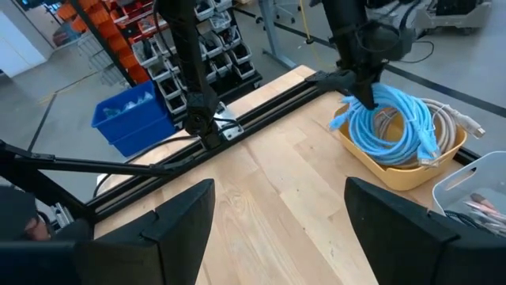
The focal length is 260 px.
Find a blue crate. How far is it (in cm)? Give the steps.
Location: (130, 118)
Opposite edges: (95, 128), (155, 98)
Apparent size = √((155 - 95)² + (128 - 98)²) = 67 px
True size ≈ 52.6 cm
Depth = focal length · true size / apparent size = 260 · 52.6 / 67 = 204.1 cm
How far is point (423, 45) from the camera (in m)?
2.15
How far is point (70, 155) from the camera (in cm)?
257.5
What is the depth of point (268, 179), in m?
0.56
